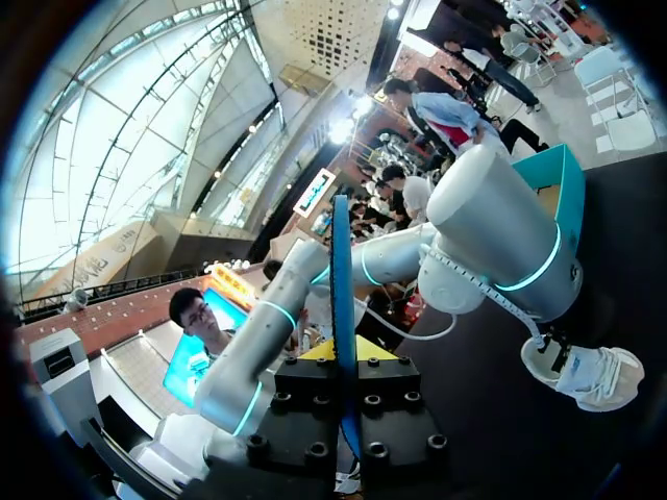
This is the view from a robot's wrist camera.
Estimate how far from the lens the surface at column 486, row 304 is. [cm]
57.2 centimeters.
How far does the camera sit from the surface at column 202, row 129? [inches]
The camera is 139.0 inches from the surface at column 202, row 129.
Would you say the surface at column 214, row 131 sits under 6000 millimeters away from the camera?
yes
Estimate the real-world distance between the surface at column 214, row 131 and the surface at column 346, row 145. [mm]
Roughly 4120 millimeters in a straight line.
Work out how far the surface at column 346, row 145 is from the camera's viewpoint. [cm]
Looks like 647.7 centimeters.
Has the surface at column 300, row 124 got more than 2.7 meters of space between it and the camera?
yes
